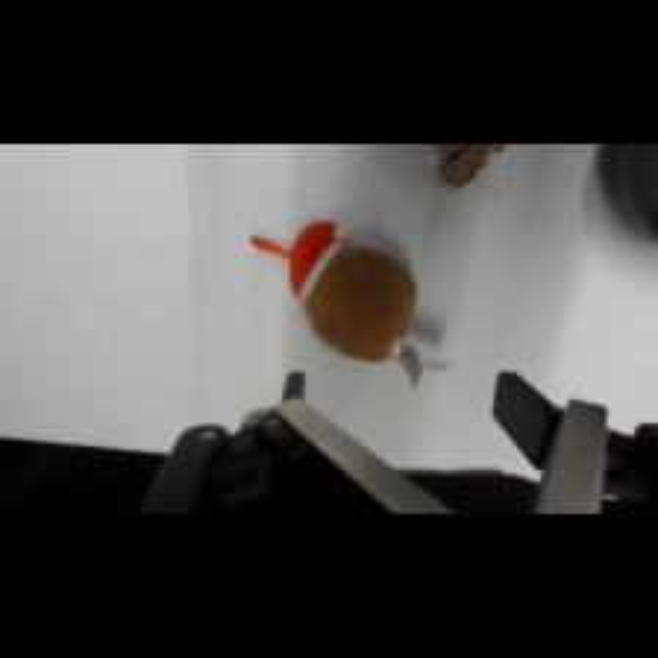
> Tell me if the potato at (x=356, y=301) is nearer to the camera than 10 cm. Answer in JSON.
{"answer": false}
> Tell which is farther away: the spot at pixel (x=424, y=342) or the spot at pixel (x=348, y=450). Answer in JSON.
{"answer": "spot at pixel (x=424, y=342)"}
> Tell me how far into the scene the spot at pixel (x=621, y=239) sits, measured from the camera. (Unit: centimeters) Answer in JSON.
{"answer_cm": 33.3}
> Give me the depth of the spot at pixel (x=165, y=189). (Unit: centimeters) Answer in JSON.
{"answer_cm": 34.7}
